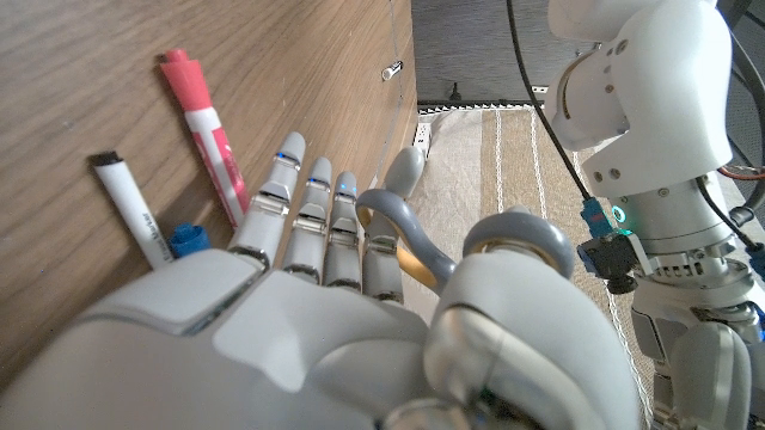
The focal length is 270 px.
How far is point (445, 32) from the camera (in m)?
1.79
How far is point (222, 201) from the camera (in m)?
0.18
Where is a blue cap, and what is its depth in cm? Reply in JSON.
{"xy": [185, 240], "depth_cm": 16.0}
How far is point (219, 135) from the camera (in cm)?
16.7
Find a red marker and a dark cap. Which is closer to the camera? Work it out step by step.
Red marker: pixel (197, 114), depth: about 15.7 cm
Dark cap: pixel (108, 159), depth: about 12.3 cm
Compare the depths: 12.3 < 15.7
Closer: dark cap
